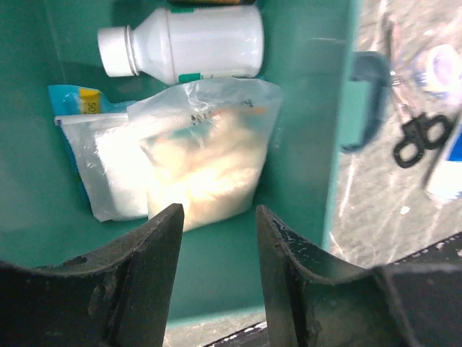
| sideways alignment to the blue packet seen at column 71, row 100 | 109 millimeters to the left. |
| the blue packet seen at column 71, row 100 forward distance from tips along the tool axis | 76 millimeters. |
